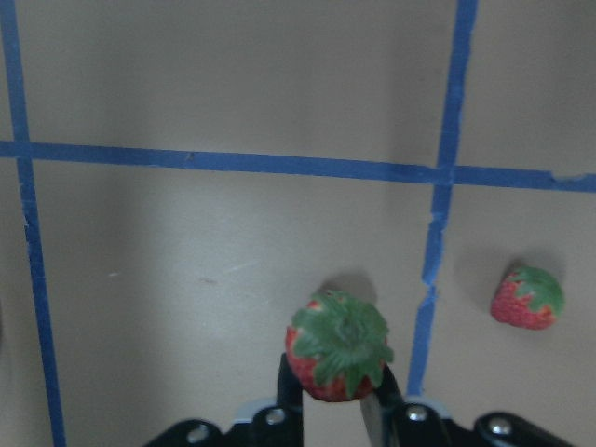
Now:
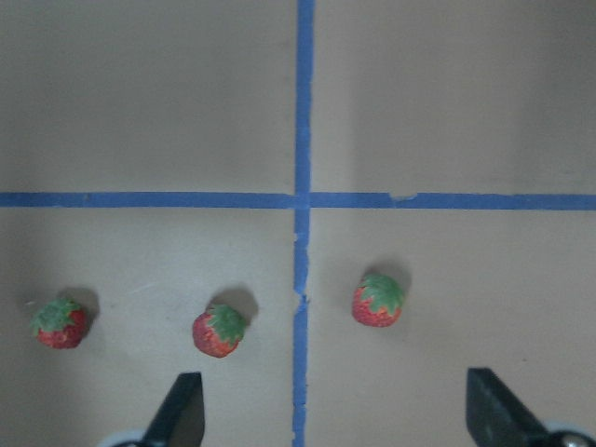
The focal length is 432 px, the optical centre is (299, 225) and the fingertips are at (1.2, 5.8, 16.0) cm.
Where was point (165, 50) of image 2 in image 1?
out of view
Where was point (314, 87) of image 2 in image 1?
[475, 37]
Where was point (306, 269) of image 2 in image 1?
[440, 256]
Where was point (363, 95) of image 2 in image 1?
[537, 51]
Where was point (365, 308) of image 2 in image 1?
[521, 306]
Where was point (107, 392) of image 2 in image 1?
[192, 380]
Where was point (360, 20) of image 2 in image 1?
out of view
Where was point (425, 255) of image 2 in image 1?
[586, 248]
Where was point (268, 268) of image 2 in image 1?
[393, 252]
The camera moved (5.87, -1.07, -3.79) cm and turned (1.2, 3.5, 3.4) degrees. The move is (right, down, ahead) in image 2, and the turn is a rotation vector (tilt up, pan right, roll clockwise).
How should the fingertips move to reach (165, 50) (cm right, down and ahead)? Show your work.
Same point in image 1: out of view, so can't triangulate
Depth by eye ≈ 25.1 cm
Right of the camera = (x − centre x) × depth / focal length = (165 − 299) × 25.1 / 432 = -7.8 cm
Down from the camera = (y − centre y) × depth / focal length = (50 − 225) × 25.1 / 432 = -10.2 cm
From the fingertips = (right, down, depth) − fingertips = (-7.8, -10.2, 25.1) − (1.2, 5.8, 16.0) = (-9.0, -16.0, 9.1) cm
If I closed now, would that point be between the fingertips? no
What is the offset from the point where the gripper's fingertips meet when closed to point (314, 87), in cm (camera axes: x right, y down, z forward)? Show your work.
Same point in image 1: (475, 37)
Lens distortion: small
Corrected for the turn = (475, 37) rotated by (-1.2, -3.5, -3.4) degrees = (433, 43)
Parallax in x = 433 − 314 = 119 px
Pixels from centre = 433 − 299 = 134 px
Depth = (focal length × move right − pixels from centre × move ahead) / parallax = (432 × 5.87 − 134 × (-3.79)) / 119 = (2535.84 − (-507.86)) / 119 = 3043.7 / 119 = 25.6 cm
Right of the camera = (x − centre x) × depth / focal length = (314 − 299) × 25.6 / 432 = 0.9 cm
Down from the camera = (y − centre y) × depth / focal length = (87 − 225) × 25.6 / 432 = -8.2 cm
From the fingertips = (right, down, depth) − fingertips = (0.9, -8.2, 25.6) − (1.2, 5.8, 16.0) = (-0.3, -14.0, 9.6) cm
If I closed now, would that point be between the fingertips? no
